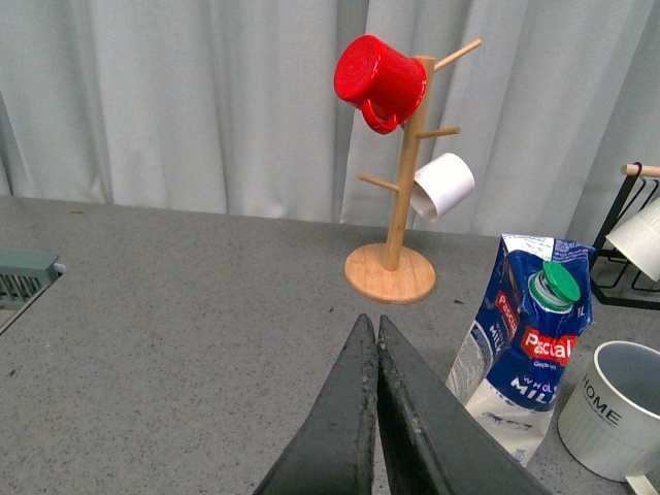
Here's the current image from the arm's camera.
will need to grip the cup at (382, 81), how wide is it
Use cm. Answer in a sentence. The estimated width of the cup at (382, 81) is 9.2 cm.
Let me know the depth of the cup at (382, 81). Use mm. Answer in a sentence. The cup at (382, 81) appears at a camera distance of 391 mm.
